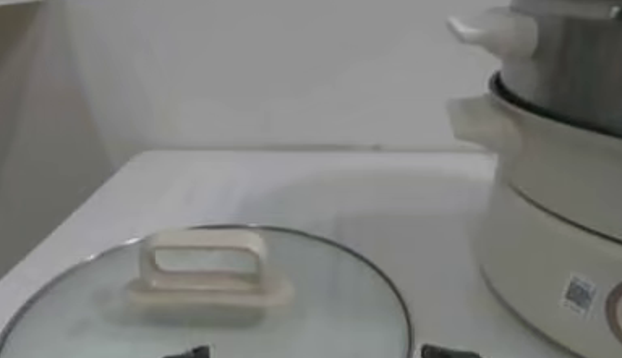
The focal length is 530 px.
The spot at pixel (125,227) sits 51.7cm from the camera.
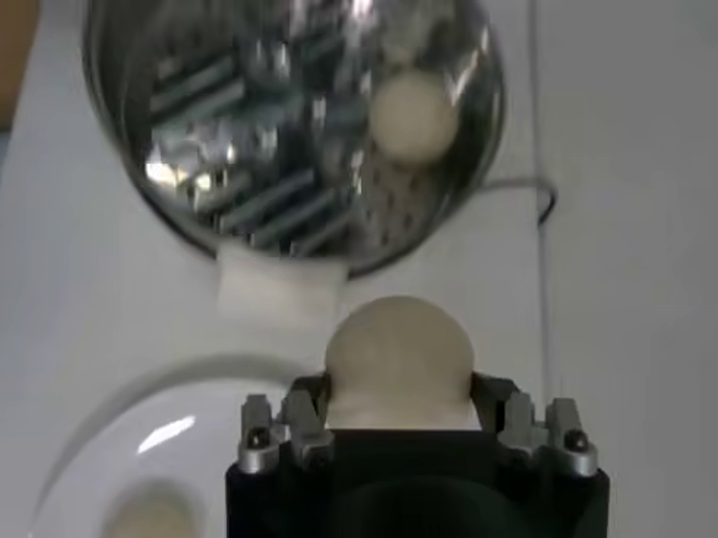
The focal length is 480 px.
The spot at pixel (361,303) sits 52.7cm from the camera.
